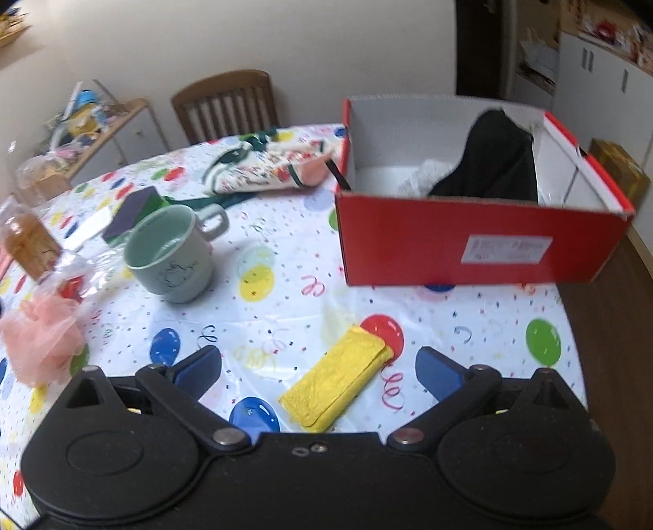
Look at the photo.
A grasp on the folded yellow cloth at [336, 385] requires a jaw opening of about 0.040 m.
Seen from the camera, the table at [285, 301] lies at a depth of 0.287 m.
